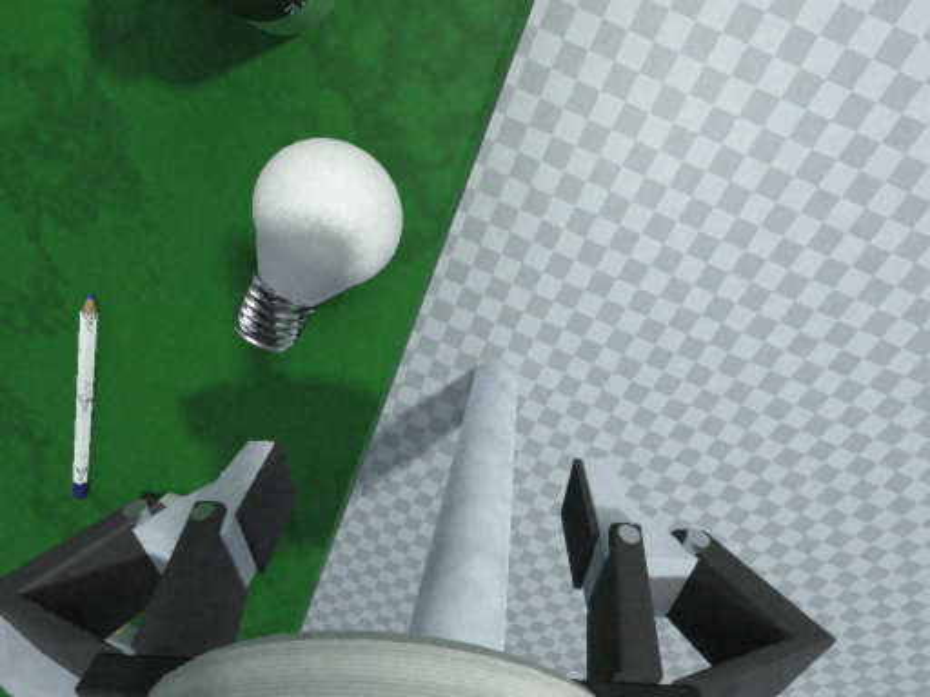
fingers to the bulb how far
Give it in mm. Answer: 81 millimeters.
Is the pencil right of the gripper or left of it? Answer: Looks like left.
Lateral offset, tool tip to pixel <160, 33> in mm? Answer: 108 millimeters left.
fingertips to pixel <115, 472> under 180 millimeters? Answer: no
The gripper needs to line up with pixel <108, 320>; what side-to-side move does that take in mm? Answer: 171 millimeters left, roughly.
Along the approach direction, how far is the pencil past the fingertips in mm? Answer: Roughly 87 millimeters.
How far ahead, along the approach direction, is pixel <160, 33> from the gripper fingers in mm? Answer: Approx. 115 millimeters.
